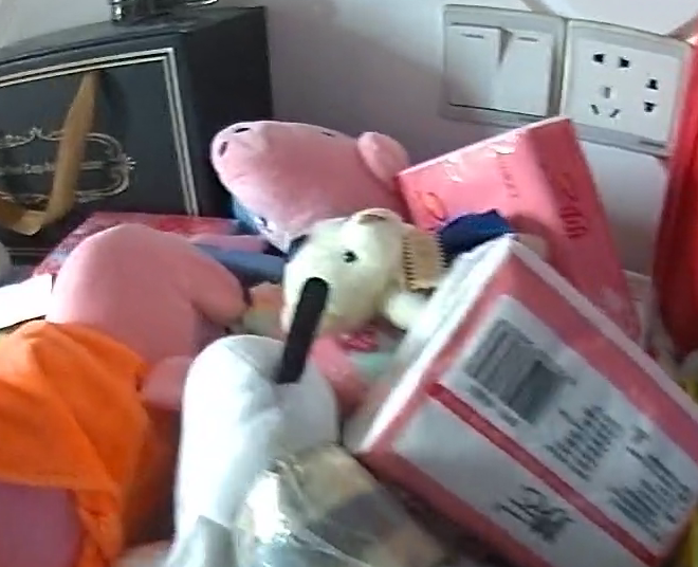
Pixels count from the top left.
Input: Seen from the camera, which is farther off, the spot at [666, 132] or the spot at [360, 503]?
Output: the spot at [666, 132]
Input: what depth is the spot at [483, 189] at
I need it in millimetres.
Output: roughly 284 millimetres
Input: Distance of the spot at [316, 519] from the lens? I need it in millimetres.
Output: roughly 149 millimetres
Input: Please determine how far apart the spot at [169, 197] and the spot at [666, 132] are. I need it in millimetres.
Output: roughly 332 millimetres
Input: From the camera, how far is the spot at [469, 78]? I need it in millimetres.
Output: roughly 431 millimetres
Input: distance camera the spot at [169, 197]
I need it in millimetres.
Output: roughly 433 millimetres
